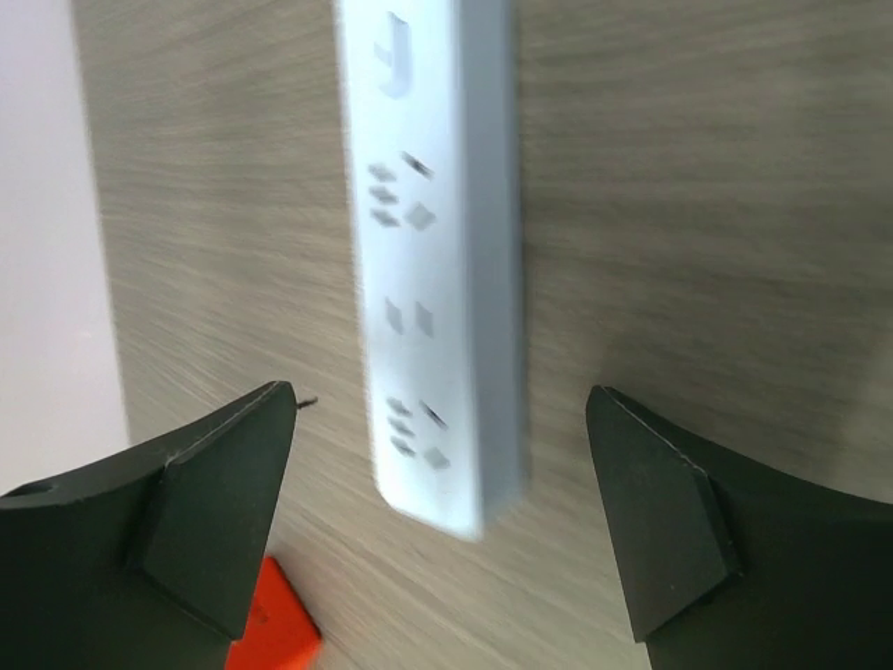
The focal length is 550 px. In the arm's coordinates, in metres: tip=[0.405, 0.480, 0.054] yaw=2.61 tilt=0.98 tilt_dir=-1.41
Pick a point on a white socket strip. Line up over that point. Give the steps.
White socket strip: at (426, 63)
Spot straight below the gripper: (452, 395)
Offset right in the image ≈ -0.005 m
Offset up in the image ≈ 0.087 m
Image right, in the arm's axes = (cos(yaw), sin(yaw)) = (cos(2.61), sin(2.61)) = (-0.862, 0.507)
Image up, in the arm's axes = (-sin(yaw), cos(yaw)) = (-0.507, -0.862)
Move = offset right × image right + offset up × image up = -0.005 × (-0.862, 0.507) + 0.087 × (-0.507, -0.862) = (-0.040, -0.078) m
Goal = tip + move = (0.405, 0.480) + (-0.040, -0.078) = (0.365, 0.402) m
Length of the move = √((-0.040)² + (-0.078)²) = 0.088 m
Lined up before the move (within 0.02 m)? 0.088 ≥ 0.02, so no
